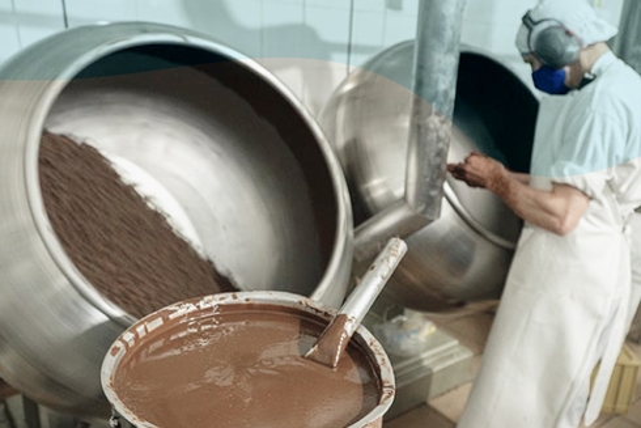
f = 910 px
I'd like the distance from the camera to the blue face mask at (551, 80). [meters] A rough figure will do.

about 2.6 meters

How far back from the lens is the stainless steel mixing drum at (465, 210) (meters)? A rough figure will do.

about 2.7 meters

